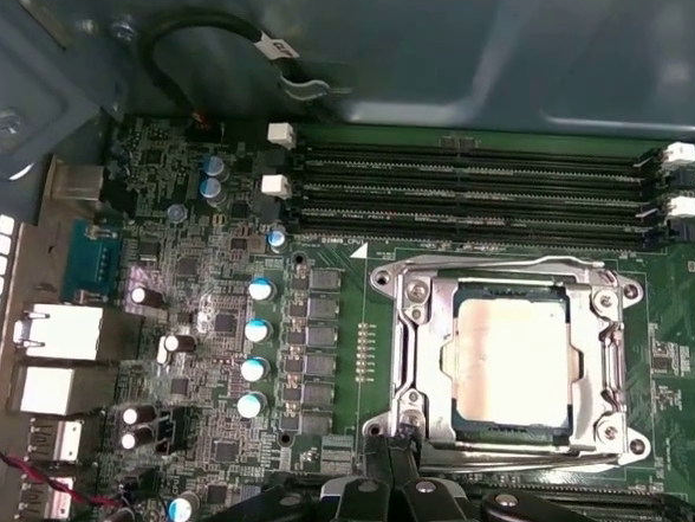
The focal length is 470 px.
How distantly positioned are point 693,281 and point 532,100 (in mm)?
94

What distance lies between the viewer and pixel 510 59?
15.0 cm

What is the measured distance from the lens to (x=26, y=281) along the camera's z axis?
152 millimetres

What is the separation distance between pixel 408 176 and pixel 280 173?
4.9cm

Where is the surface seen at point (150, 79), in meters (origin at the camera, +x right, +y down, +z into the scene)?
(-0.069, -0.063, 0.165)

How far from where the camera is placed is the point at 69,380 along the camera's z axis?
0.485 ft

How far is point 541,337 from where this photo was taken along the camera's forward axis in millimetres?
165

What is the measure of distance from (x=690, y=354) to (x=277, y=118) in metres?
0.185

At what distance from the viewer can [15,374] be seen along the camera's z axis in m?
0.147

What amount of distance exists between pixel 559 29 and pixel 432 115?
0.061m

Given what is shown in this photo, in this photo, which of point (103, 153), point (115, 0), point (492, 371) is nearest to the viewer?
point (115, 0)

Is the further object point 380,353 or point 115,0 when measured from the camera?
point 380,353

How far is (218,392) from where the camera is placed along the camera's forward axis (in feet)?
0.567

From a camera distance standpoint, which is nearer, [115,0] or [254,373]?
[115,0]

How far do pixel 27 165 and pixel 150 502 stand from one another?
0.120m

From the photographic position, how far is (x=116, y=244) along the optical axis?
0.184m

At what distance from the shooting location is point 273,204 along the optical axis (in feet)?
0.546

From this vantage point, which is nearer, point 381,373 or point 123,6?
point 123,6

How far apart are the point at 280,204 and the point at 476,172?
7.8 centimetres

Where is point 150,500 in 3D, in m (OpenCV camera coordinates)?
(-0.070, 0.086, 0.166)

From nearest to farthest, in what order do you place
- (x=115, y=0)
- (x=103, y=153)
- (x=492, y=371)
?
(x=115, y=0) < (x=492, y=371) < (x=103, y=153)

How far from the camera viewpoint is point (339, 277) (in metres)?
0.176

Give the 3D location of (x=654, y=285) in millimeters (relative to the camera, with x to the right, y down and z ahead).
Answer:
(118, 9, 176)
